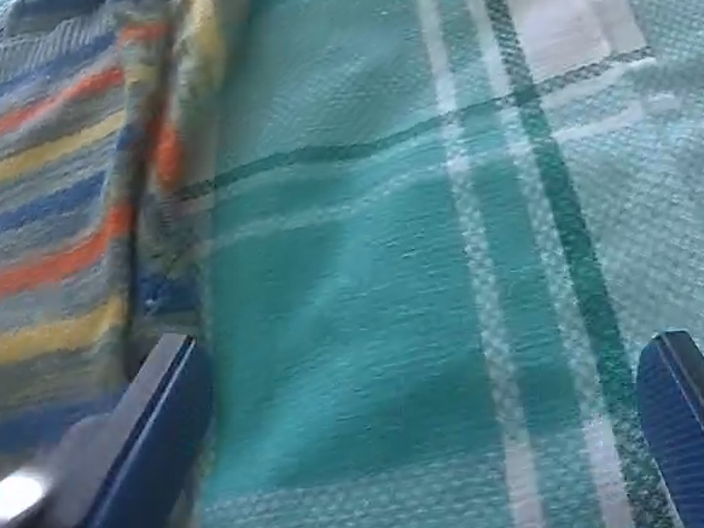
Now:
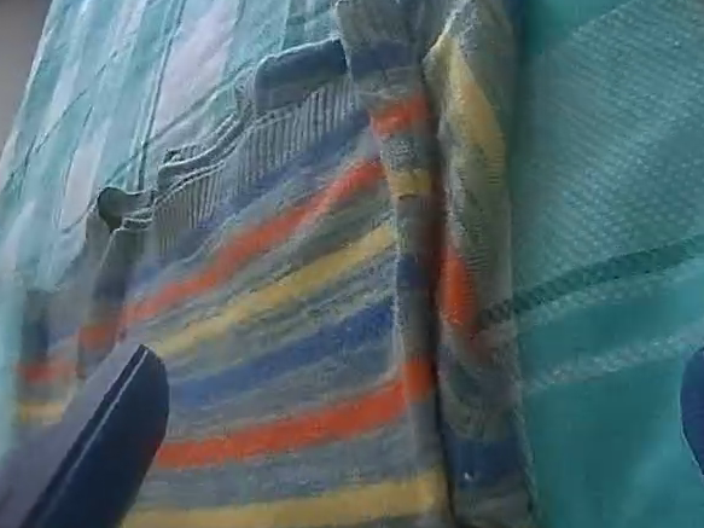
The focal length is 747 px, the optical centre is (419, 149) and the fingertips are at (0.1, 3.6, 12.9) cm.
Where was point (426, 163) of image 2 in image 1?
[158, 67]
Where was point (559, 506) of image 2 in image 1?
[231, 331]
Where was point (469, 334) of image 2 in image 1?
[172, 192]
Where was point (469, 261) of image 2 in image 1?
[182, 137]
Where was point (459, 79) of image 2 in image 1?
[201, 11]
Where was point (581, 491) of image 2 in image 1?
[254, 318]
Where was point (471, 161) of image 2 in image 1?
[198, 67]
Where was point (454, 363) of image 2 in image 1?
[155, 209]
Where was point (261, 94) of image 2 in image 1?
[14, 22]
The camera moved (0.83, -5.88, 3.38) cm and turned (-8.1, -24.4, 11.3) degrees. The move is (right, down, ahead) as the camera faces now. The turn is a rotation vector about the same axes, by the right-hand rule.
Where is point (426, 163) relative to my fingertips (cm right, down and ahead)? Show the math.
In image 1: (158, 67)
Lens distortion: small
With the camera's turn undone = (158, 67) rotated by (8.1, 24.4, -11.3) degrees = (462, -15)
Parallax in y = -15 - 163 = -178 px
Pixels from centre = -15 - 149 = -164 px
Depth = (focal length × move down - pixels from centre × move ahead) / parallax = (747 × (-5.88) - (-164) × 3.38) / (-178) = (-4392.36 - (-554.32)) / (-178) = -3838.04 / (-178) = 21.6 cm
Right of the camera = (x - centre x) × depth / focal length = (426 - 419) × 21.6 / 747 = 0.2 cm
Down from the camera = (y - centre y) × depth / focal length = (163 - 149) × 21.6 / 747 = 0.4 cm
From the fingertips = (right, down, depth) - fingertips = (0.2, 0.4, 21.6) - (0.1, 3.6, 12.9) = (0.1, -3.2, 8.7) cm
Between the fingers? no
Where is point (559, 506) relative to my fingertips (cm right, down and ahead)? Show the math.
In image 1: (231, 331)
Lens distortion: too large to triangulate
Depth by eye ≈ 15.0 cm
Right of the camera ≈ 3.1 cm
Down from the camera ≈ 7.9 cm
From the fingertips = (right, down, depth) - fingertips = (3.1, 7.9, 15.0) - (0.1, 3.6, 12.9) = (3.0, 4.3, 2.1) cm
Between the fingers? no
